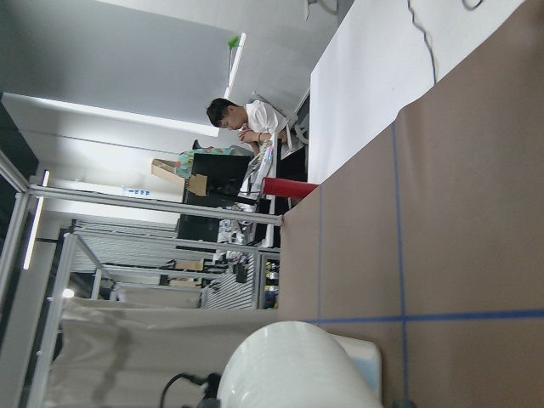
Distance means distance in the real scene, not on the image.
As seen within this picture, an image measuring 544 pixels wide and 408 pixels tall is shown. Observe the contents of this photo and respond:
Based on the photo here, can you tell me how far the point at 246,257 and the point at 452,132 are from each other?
174.7cm

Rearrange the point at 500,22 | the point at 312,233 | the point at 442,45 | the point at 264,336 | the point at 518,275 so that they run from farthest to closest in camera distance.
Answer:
the point at 312,233 > the point at 442,45 > the point at 500,22 > the point at 518,275 > the point at 264,336

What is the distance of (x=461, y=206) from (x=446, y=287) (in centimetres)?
12.9

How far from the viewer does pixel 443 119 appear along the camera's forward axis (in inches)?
26.58

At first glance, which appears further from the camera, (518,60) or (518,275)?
(518,60)

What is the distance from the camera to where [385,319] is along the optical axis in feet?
2.519

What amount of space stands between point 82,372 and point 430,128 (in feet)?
5.778

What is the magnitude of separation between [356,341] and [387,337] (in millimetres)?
109

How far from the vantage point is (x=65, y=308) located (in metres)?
1.766

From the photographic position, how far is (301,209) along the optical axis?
4.465ft

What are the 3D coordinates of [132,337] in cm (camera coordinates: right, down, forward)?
(-65.0, 62.4, 181.4)

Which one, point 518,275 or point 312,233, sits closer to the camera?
point 518,275

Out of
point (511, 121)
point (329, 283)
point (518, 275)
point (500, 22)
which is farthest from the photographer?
point (329, 283)

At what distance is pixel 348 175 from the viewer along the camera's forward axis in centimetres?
102.4

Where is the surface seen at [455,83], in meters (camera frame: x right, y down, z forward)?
(0.305, -0.199, 0.657)

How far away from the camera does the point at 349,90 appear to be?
4.416ft

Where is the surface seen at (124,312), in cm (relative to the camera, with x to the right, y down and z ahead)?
(-68.7, 50.7, 181.8)

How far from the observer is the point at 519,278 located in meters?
0.491

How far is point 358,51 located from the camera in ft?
4.320

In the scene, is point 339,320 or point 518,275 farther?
point 339,320

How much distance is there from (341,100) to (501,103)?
0.888 meters

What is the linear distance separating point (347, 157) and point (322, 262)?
1.255ft

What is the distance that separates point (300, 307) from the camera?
123.6 cm
